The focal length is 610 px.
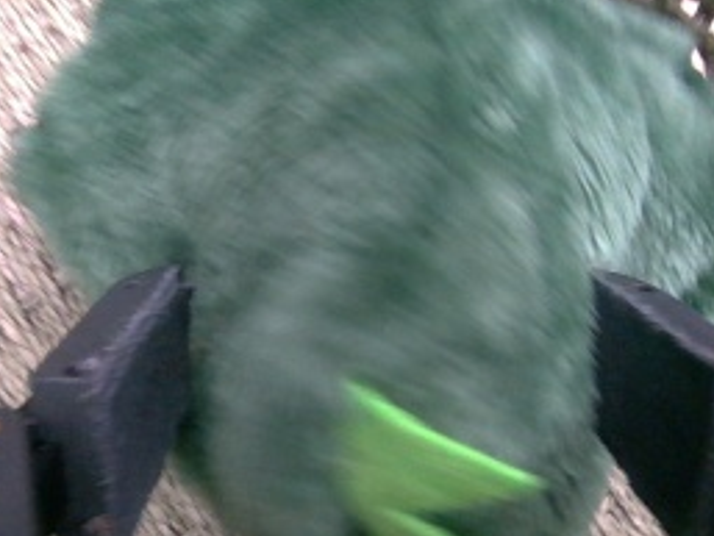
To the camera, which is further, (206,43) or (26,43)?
(26,43)

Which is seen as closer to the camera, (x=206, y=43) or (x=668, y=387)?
(x=668, y=387)

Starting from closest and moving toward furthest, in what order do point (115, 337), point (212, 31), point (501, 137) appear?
point (115, 337) < point (501, 137) < point (212, 31)

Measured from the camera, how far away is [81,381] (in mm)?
65

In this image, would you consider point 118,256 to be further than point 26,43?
No

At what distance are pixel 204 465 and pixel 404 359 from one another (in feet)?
0.129

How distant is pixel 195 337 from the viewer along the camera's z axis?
0.330 ft

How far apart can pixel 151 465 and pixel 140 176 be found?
0.189ft

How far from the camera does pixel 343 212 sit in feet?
0.308

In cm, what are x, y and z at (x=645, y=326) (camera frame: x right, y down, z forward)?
(3.9, 0.8, 8.4)

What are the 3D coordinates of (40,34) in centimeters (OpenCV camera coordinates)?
(-9.8, -7.2, 18.1)

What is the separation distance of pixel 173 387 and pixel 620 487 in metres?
0.126

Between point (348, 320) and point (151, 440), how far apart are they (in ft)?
0.106

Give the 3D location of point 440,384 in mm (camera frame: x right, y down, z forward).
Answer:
(12, 17, 87)

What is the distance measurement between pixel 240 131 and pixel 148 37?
2.8cm

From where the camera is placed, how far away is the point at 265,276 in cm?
9.6

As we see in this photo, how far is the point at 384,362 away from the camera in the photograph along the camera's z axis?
0.088m

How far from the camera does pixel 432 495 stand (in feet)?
0.275

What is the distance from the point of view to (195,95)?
125 mm

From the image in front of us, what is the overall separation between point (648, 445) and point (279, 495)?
0.188 ft

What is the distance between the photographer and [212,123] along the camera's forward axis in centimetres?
12.6

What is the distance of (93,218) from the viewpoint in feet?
0.390

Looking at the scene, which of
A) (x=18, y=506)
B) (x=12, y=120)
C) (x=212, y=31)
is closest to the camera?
(x=18, y=506)
